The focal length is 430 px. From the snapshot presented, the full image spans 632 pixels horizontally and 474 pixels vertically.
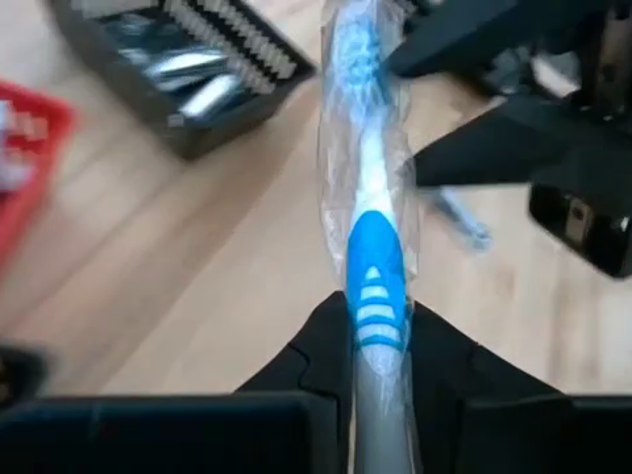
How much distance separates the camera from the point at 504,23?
0.349 ft

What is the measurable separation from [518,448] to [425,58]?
96 millimetres

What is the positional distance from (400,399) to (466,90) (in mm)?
453

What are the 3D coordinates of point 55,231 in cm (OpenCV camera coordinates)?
(-13.4, -0.3, 22.4)

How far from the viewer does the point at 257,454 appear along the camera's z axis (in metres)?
0.036

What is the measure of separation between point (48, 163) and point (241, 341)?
126 millimetres

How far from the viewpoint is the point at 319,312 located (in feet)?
0.305

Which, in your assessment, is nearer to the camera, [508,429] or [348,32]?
[508,429]

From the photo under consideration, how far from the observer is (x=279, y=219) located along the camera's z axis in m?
0.282

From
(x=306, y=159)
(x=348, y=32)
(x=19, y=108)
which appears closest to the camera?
(x=348, y=32)

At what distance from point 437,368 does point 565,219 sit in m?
0.152

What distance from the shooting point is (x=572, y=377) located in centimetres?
31.2

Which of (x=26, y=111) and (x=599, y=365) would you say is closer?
(x=26, y=111)

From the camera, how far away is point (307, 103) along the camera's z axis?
1.147ft

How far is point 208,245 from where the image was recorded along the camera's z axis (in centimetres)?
25.3

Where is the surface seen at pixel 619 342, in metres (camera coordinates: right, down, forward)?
(0.261, 0.091, 0.353)

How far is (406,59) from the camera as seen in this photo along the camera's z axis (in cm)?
11.4
